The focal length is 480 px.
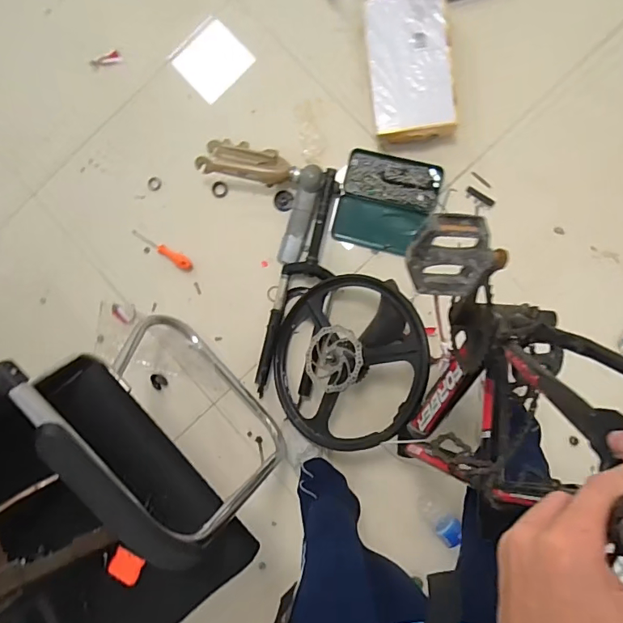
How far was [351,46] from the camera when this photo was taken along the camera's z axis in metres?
1.27

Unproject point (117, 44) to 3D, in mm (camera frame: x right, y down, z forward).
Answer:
(-543, -747, 1337)

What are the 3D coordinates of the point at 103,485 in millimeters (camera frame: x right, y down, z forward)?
(-283, 236, 649)

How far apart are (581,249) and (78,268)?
1349 mm

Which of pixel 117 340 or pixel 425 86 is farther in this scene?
pixel 117 340

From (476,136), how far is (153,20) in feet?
3.01

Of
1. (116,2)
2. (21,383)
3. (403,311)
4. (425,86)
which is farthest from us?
(116,2)

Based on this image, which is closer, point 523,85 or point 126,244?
point 523,85

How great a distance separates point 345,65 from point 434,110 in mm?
324

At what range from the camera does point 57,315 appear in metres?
1.34

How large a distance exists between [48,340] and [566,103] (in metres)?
1.49

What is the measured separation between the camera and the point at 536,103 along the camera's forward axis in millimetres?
1191

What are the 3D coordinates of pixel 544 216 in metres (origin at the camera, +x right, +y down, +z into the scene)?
(0.591, -0.242, 1.214)

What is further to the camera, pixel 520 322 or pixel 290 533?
pixel 290 533

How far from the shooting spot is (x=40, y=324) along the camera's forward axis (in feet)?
4.38

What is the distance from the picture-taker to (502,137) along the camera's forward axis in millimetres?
1208

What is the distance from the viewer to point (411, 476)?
126.4cm

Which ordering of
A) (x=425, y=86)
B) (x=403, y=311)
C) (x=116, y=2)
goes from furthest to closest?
(x=116, y=2), (x=425, y=86), (x=403, y=311)

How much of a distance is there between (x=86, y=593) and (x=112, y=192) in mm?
984

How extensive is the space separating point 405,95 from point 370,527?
112.2cm

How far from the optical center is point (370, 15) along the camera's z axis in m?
1.18

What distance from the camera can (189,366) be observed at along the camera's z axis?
1.31 meters

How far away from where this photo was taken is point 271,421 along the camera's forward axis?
124.3 cm
